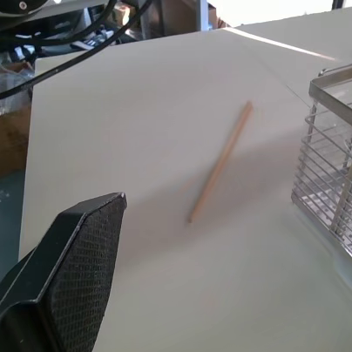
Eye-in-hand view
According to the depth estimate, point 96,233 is 80 millimetres from the camera.
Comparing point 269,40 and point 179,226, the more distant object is point 269,40.
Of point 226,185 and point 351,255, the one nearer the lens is point 351,255.
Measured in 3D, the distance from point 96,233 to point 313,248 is 276 millimetres.
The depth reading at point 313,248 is 308 millimetres.
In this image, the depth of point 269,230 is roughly 328 millimetres.
